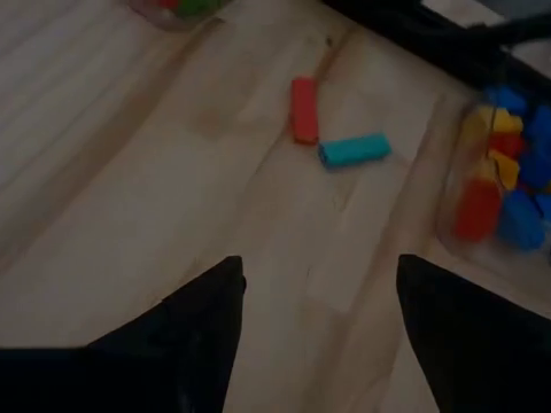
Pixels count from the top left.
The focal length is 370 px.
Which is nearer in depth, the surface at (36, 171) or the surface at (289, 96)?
The surface at (36, 171).
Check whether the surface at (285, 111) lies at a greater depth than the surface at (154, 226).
Yes.
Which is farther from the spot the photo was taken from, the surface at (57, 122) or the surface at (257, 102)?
The surface at (257, 102).
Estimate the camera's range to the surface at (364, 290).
12.9 inches.
